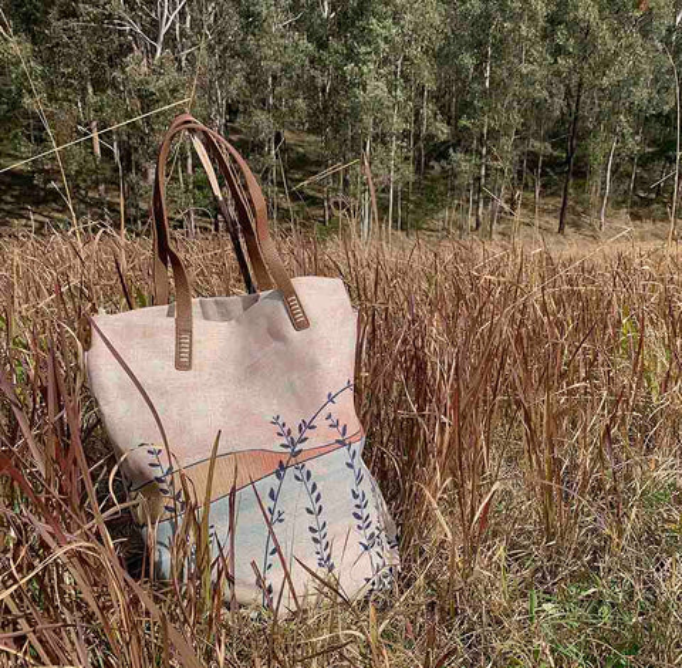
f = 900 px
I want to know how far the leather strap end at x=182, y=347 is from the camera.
1144 mm
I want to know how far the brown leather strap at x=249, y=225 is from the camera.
1239 mm
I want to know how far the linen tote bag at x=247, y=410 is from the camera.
1153 mm
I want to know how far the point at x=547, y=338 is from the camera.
1554 mm
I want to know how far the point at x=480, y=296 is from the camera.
1647 mm
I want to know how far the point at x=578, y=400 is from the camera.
1465 mm
